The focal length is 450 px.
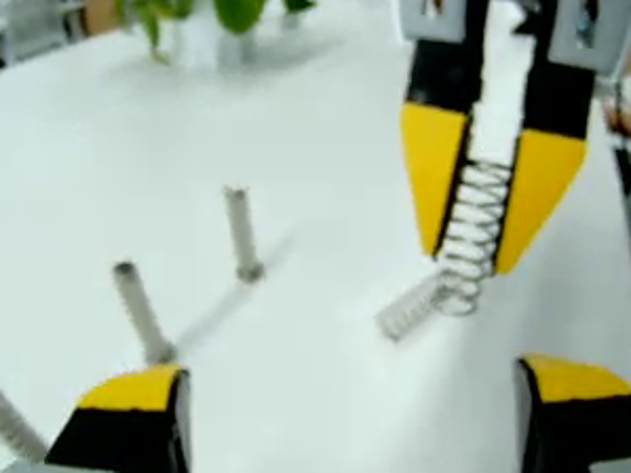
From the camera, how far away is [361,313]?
23.2 cm

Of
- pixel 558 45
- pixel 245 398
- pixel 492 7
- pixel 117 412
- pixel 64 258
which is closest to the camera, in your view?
pixel 117 412

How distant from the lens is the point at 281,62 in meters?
0.653

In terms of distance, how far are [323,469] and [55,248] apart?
0.777 ft

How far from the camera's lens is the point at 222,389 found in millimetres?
197

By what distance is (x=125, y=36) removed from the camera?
975mm

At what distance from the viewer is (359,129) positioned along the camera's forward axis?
0.427 metres

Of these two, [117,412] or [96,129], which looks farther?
[96,129]

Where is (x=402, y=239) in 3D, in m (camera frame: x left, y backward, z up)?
(-0.055, -0.283, -0.003)

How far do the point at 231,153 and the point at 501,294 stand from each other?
0.872 ft

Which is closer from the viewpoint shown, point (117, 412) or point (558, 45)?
point (117, 412)

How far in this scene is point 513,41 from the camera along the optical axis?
771 mm

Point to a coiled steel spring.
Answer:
(475,220)

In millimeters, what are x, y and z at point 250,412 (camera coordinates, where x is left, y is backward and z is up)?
(29, -186, -78)

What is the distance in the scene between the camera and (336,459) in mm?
166

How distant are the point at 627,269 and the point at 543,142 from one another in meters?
0.183

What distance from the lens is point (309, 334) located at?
0.730ft

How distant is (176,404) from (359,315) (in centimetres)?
14.6
